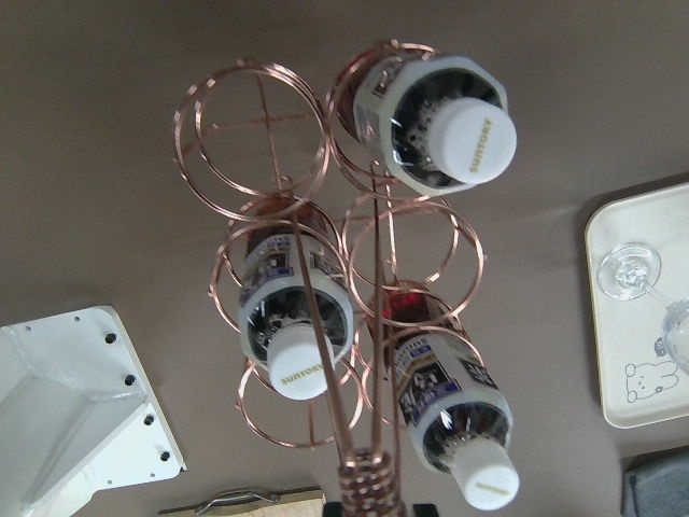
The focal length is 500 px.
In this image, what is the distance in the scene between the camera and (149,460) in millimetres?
643

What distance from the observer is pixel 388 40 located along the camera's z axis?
1.515ft

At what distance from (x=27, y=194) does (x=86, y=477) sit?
14.70 inches

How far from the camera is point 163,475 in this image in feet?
2.145

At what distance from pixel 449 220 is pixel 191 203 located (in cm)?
27.2

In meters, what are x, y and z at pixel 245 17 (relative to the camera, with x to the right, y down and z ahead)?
(-0.090, -0.222, 0.456)

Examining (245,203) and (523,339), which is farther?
(523,339)

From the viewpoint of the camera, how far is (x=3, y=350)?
0.565m

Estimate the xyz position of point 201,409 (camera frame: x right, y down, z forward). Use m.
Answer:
(-0.179, 0.186, 0.628)

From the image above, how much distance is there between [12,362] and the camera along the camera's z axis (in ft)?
1.878

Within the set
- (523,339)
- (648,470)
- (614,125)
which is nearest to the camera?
(614,125)

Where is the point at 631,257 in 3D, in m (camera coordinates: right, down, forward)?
(0.314, -0.004, 0.548)

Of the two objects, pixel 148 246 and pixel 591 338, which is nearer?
pixel 148 246

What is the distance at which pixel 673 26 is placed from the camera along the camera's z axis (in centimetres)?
46.1

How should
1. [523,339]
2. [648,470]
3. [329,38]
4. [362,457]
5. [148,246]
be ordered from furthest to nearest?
[648,470] → [523,339] → [148,246] → [329,38] → [362,457]

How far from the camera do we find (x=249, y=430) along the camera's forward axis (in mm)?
640

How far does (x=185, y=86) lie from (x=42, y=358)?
1.185 feet

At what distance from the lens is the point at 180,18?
1.494 ft

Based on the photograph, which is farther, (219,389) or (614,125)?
(219,389)

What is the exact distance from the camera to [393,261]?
0.536 metres

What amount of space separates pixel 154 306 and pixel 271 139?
0.237 meters

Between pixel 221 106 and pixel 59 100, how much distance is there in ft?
0.512

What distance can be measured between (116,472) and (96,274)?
279 mm
